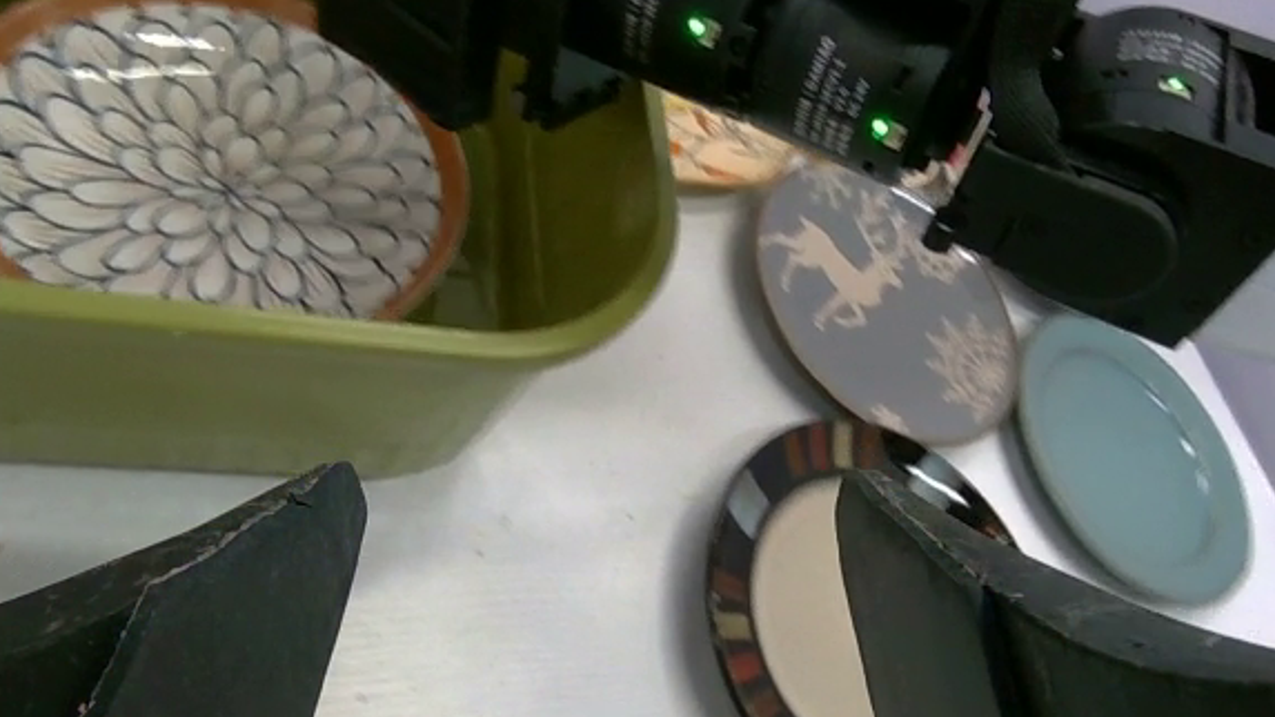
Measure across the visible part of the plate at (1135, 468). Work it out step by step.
True span ≈ 21.5 cm
Opposite edges: (1044, 323), (1218, 596)
Span in the image = √((1218 - 1044)² + (596 - 323)²) = 324 px
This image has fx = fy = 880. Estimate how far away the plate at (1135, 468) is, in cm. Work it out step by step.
Depth = focal length · true span / span in the image = 880 · 21.5 / 324 = 58.4 cm
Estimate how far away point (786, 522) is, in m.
0.465
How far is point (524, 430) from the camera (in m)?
0.434
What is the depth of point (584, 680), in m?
0.391
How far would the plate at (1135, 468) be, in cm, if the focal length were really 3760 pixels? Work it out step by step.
Depth = focal length · true span / span in the image = 3760 · 21.5 / 324 = 249.5 cm
